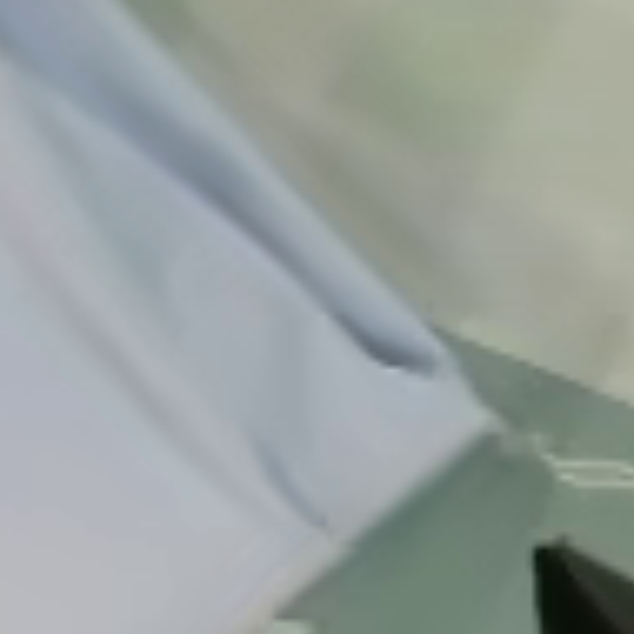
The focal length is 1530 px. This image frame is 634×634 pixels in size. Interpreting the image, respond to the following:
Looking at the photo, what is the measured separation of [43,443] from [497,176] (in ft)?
0.427

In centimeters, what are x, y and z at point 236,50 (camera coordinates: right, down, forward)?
(-1.9, -6.3, 36.0)

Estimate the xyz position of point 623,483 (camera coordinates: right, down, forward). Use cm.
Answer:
(7.3, 4.0, 36.9)

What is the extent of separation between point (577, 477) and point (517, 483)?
0.048 feet

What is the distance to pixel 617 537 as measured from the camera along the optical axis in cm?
37.4

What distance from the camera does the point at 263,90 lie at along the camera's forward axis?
0.361 m

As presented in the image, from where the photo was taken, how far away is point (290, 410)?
1.229 ft

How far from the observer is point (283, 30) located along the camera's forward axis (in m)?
0.355

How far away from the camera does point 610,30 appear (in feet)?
1.102

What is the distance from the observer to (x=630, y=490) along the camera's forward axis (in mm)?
369

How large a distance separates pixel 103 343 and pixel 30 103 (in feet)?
0.200

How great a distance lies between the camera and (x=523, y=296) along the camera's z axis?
0.361 m

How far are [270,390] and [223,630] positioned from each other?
65 millimetres

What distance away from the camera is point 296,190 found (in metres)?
0.366

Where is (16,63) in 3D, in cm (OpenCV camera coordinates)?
(-7.2, -6.1, 36.3)

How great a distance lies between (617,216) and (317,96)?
74 millimetres

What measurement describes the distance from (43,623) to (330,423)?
9.2 cm

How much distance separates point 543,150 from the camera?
13.72 inches
